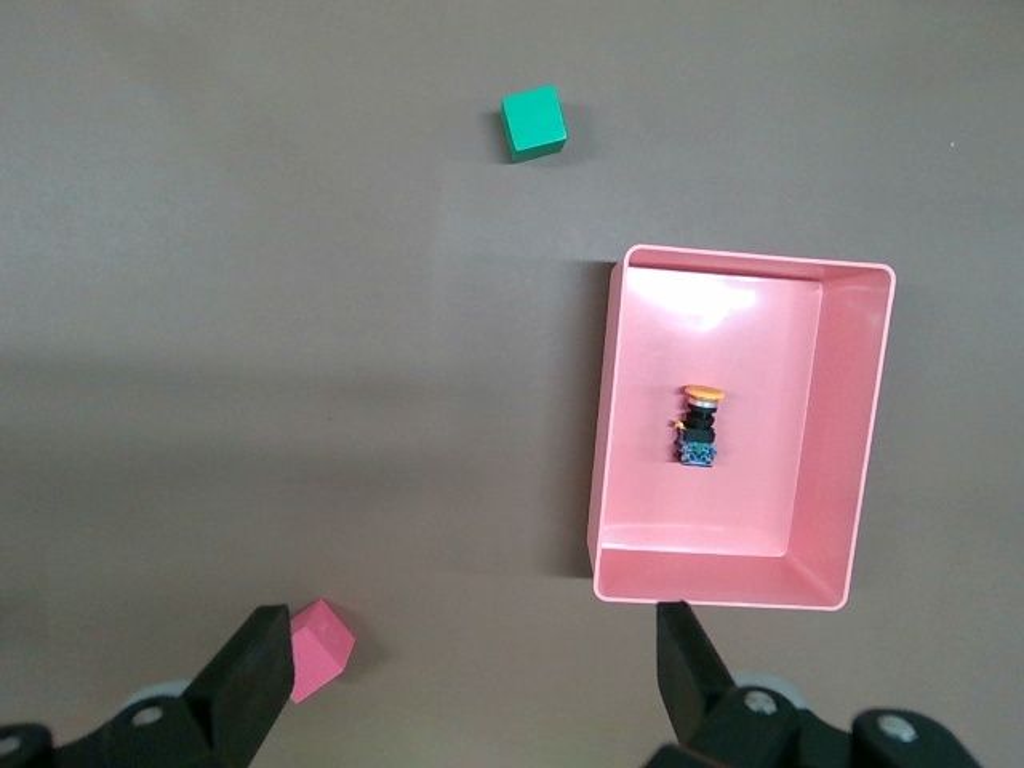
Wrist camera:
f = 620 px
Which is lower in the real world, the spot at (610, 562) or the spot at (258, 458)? The spot at (258, 458).
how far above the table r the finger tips Approx. 0.478 m.
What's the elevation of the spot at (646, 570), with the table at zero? Approx. 0.034 m.
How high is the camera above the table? Approx. 0.632 m.
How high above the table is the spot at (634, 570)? Approx. 0.035 m.
